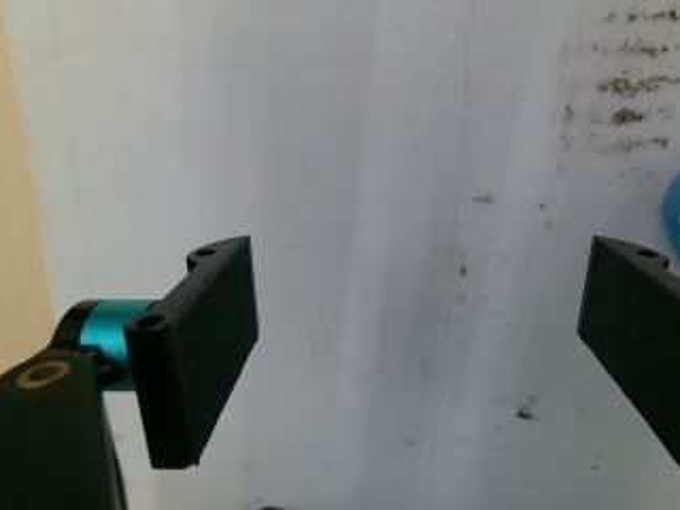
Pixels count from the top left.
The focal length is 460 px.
Calculate the distance from the spot at pixel (1, 230) to the spot at pixel (472, 194). Measure in centimetres. Answer: 24.1 centimetres
Calculate the distance from the spot at pixel (432, 370) to the spot at pixel (156, 258). Measure in centimetres. Answer: 14.3 centimetres
Calculate the distance from the spot at pixel (39, 185) to the spot at pixel (351, 128). Measure in centimetres. Answer: 15.9 centimetres
Seen from the camera, which is farther off, the spot at pixel (351, 128) or the spot at pixel (13, 451)? Answer: The spot at pixel (351, 128)
Looking at this photo, would you say the spot at pixel (472, 194) is nearer to the camera than the spot at pixel (39, 185)? Answer: Yes
